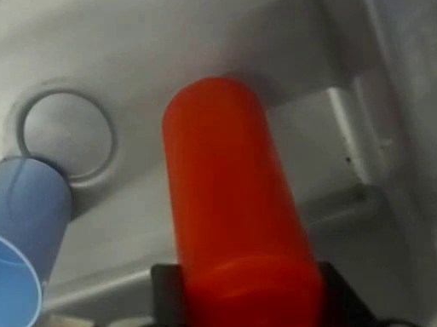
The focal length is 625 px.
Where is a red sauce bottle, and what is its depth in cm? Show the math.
Position in the image: (226, 177)
Endpoints: (177, 251), (304, 229)
Span in pixels = sqrt((304 - 177)**2 + (251 - 229)**2) = 129 px
Real span ~ 3.3 cm
Depth = focal length * real span / span in pixels = 625 * 3.3 / 129 = 16.0 cm
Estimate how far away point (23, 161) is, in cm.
26.0
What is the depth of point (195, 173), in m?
0.18
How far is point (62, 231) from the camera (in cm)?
25.0
